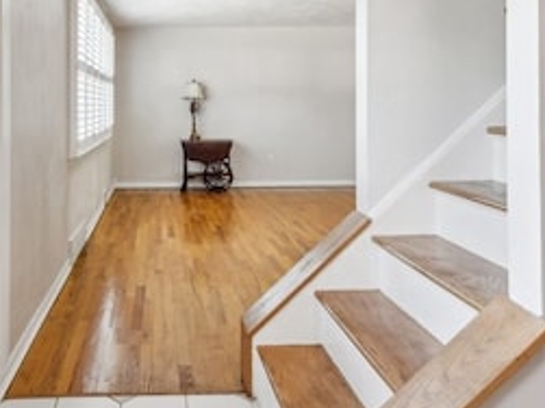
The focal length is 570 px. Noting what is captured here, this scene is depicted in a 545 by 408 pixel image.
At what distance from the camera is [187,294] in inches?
134

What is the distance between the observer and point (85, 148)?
14.7 feet

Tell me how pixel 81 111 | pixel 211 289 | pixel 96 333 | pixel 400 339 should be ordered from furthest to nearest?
pixel 81 111 > pixel 211 289 > pixel 96 333 > pixel 400 339

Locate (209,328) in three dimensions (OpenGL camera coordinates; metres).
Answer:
(-0.33, -0.59, -2.88)

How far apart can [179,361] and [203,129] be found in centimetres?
562

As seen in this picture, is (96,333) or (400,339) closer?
(400,339)

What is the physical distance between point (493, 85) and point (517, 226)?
1201 millimetres

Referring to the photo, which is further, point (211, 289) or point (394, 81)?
point (211, 289)

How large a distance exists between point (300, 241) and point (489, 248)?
3086 millimetres

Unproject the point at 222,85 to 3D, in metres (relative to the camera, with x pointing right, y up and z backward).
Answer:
(-0.72, 1.65, -7.76)

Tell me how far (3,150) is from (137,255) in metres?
2.41

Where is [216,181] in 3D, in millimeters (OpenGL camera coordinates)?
(-820, 336, -7815)

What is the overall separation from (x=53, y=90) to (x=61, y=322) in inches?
49.6

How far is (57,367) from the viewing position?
2343 millimetres

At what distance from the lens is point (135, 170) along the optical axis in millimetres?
7676

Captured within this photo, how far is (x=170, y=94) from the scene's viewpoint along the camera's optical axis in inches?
300

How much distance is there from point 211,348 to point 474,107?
1468 millimetres

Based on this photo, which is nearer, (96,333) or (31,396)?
(31,396)

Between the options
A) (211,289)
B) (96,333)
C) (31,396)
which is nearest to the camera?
(31,396)

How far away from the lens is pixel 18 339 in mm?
2369

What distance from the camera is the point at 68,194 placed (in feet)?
12.1

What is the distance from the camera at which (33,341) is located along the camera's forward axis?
2563mm

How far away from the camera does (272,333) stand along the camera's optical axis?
7.14ft
